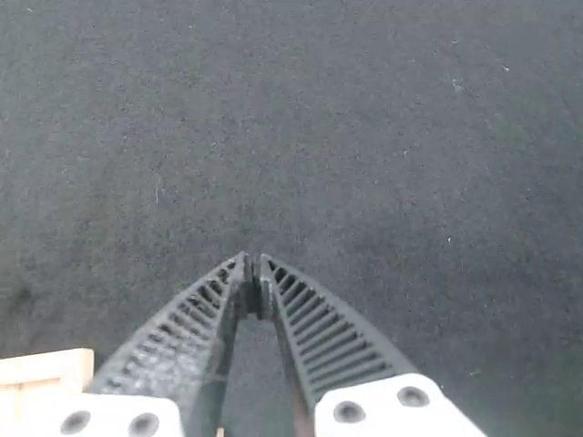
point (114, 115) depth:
23 centimetres.
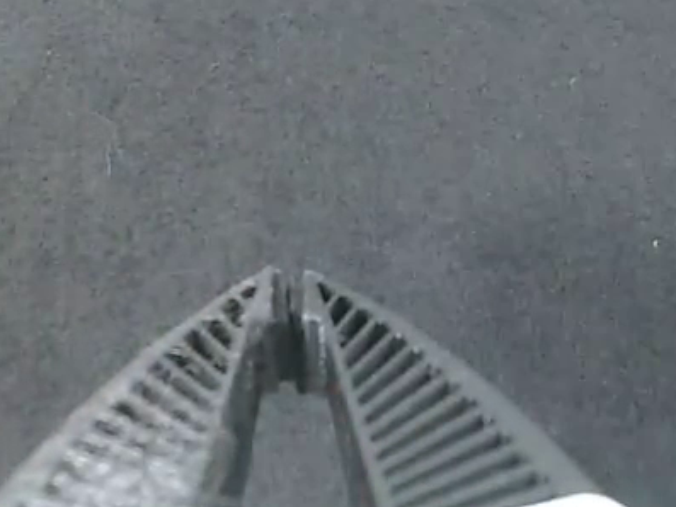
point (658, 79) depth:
20 centimetres.
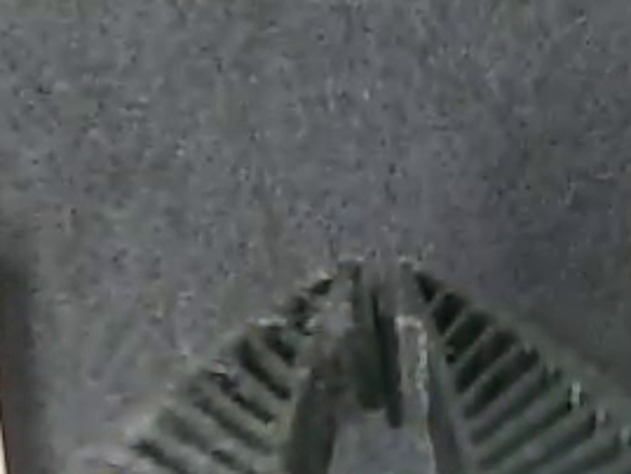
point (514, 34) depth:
14 centimetres.
